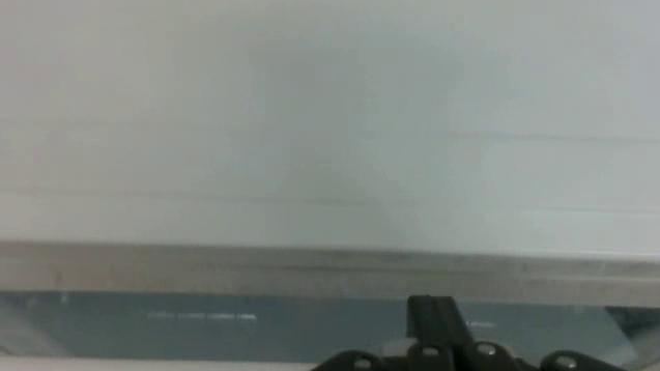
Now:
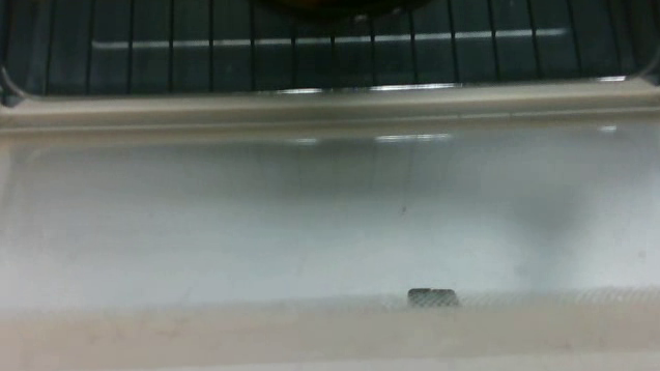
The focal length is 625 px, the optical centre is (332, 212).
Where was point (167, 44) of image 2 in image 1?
[202, 316]
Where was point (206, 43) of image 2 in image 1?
[231, 316]
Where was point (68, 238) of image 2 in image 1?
out of view
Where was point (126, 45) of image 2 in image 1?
[172, 315]
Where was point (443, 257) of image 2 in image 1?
out of view
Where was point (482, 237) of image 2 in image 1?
out of view
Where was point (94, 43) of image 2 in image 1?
[148, 313]
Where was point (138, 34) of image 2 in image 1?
[181, 307]
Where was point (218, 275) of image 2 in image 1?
out of view
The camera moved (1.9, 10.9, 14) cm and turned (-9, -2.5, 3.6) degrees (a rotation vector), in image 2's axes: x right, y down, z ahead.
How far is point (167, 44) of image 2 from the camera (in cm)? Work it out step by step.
Match in image 1: (202, 316)
Lens distortion: small
Corrected for the turn = (202, 316) rotated by (9, 2.5, -3.6) degrees = (235, 223)
Disparity in y = 223 - 44 = 179 px
Pixels from centre = 223 - 212 = 11 px
Depth = (focal length · move down - pixels from centre · move ahead) / disparity = (625 · 10.9 - 11 · 14) / 179 = (6812.5 - 154) / 179 = 6658.5 / 179 = 37.2 cm
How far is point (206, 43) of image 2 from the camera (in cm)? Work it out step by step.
Match in image 1: (231, 316)
Lens distortion: small
Corrected for the turn = (231, 316) rotated by (9, 2.5, -3.6) degrees = (264, 222)
Disparity in y = 222 - 43 = 179 px
Pixels from centre = 222 - 212 = 10 px
Depth = (focal length · move down - pixels from centre · move ahead) / disparity = (625 · 10.9 - 10 · 14) / 179 = (6812.5 - 140) / 179 = 6672.5 / 179 = 37.3 cm
